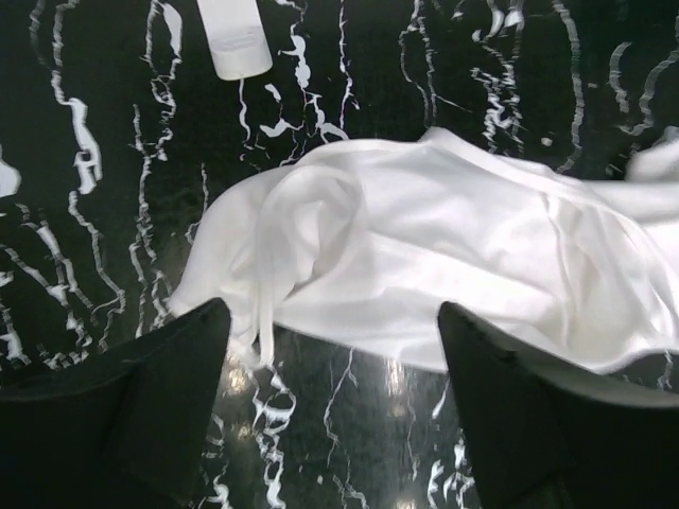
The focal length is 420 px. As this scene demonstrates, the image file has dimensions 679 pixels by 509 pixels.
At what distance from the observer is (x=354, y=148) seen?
22.9 centimetres

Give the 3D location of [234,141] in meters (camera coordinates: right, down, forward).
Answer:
(-0.061, -0.067, 0.237)

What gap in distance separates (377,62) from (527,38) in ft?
0.30

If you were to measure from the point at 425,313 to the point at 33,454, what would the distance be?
0.661ft

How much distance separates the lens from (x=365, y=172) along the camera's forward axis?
23.2 centimetres

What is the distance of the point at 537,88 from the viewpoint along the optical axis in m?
0.25

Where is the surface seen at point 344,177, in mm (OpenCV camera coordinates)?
(2, -44, 225)

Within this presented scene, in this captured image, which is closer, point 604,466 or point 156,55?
point 604,466

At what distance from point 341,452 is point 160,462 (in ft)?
0.60

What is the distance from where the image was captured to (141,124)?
0.761ft

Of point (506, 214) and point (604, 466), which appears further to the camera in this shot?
point (506, 214)

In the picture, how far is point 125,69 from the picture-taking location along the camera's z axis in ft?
0.75

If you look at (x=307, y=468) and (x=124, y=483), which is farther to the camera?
(x=307, y=468)

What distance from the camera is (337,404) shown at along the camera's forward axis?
262 mm

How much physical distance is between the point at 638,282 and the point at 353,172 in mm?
158

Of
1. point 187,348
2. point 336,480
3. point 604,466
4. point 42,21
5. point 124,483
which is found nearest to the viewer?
point 604,466

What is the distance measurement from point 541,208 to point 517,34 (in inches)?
4.08

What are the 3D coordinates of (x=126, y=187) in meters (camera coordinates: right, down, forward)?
(-0.123, -0.041, 0.235)

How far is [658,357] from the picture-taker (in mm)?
275

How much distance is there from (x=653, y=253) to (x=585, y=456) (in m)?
0.19

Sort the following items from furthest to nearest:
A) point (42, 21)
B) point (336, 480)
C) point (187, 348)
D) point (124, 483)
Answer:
1. point (336, 480)
2. point (42, 21)
3. point (187, 348)
4. point (124, 483)

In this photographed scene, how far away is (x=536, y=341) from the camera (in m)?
0.24

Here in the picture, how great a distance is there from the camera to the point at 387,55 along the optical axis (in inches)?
9.35
